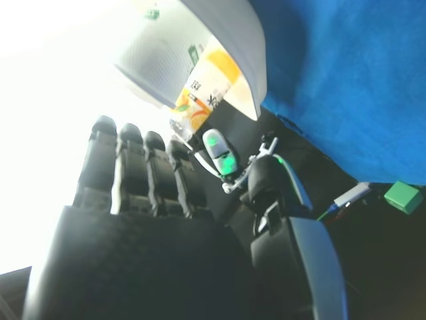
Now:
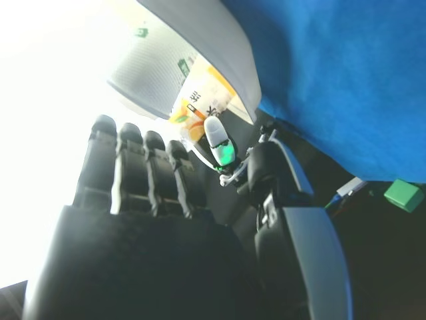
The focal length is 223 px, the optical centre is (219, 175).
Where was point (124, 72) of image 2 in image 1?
[132, 55]
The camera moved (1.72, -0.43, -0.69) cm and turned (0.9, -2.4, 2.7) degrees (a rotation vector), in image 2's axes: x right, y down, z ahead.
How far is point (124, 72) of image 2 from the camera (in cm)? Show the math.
In image 1: (132, 55)
Lens distortion: small
Corrected for the turn = (132, 55) rotated by (-0.9, 2.4, -2.7) degrees = (138, 65)
Parallax in x = 138 - 124 = 14 px
Pixels from centre = 138 - 219 = -81 px
Depth = (focal length * move right - pixels from centre * move ahead) / parallax = (223 * 1.72 - (-81) * (-0.69)) / 14 = (383.56 - 55.89) / 14 = 327.67 / 14 = 23.4 cm
